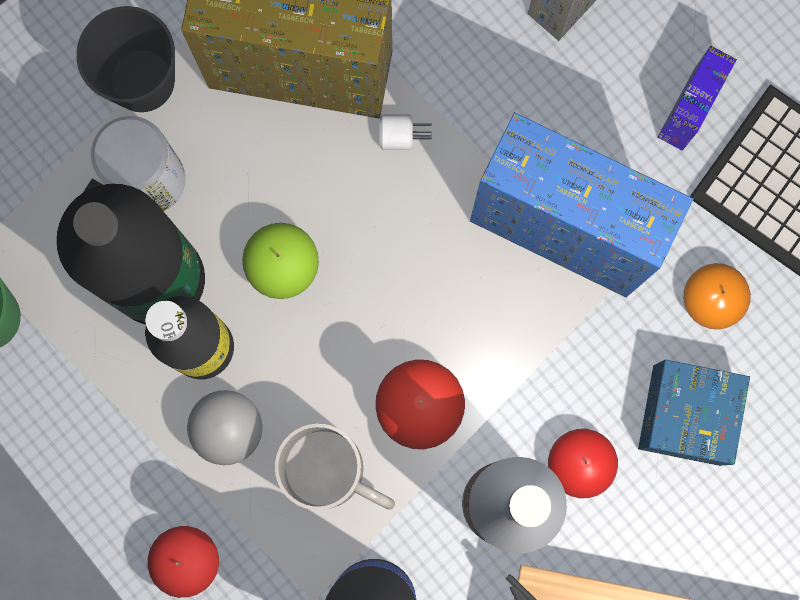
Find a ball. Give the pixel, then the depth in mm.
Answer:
(224,427), 1406 mm

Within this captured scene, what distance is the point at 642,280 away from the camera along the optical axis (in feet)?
4.503

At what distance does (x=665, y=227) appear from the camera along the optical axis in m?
1.293

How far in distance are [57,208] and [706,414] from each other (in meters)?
0.619

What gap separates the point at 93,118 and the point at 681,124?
1.773 ft

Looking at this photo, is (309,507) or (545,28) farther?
(545,28)

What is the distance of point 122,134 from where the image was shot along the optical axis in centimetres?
138.1

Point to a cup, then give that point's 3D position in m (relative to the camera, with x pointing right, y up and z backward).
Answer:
(128, 58), at (-0.253, 0.225, -1.510)

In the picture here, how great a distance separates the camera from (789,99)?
1.495 meters

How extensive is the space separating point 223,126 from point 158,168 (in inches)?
5.67

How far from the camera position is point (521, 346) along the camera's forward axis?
4.861 ft

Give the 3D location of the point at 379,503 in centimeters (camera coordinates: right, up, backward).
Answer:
(-1.8, -17.4, -138.7)

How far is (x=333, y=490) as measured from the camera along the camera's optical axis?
57.56 inches

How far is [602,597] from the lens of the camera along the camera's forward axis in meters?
1.369

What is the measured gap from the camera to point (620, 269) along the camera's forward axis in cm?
137.2

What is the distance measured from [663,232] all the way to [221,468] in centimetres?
46.1

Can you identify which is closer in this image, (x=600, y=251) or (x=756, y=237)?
(x=600, y=251)

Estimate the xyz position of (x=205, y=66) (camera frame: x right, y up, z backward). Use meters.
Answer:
(-0.172, 0.206, -1.427)
